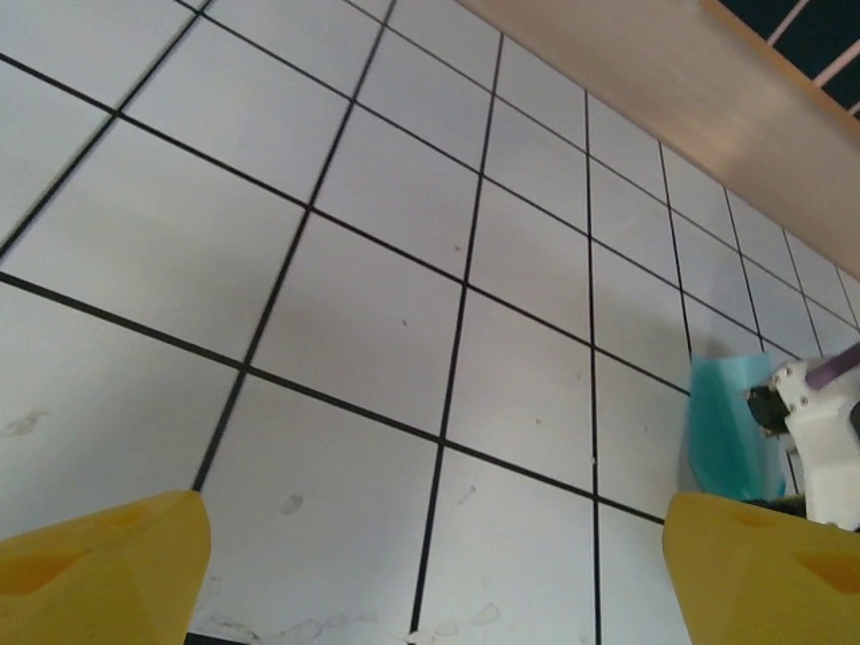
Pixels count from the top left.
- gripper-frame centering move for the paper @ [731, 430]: 21 centimetres right and 15 centimetres down
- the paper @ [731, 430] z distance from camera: 36 centimetres
